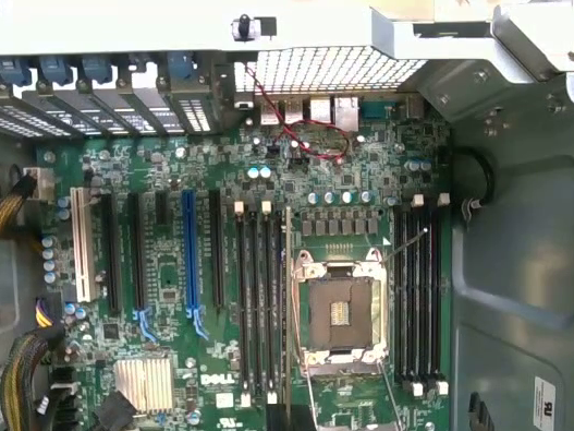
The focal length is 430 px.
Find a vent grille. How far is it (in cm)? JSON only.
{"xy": [302, 70], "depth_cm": 24.9}
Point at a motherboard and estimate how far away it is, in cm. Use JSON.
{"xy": [233, 273], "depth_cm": 34.3}
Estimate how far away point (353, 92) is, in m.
0.299
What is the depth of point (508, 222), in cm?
27.4
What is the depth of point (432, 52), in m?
0.198
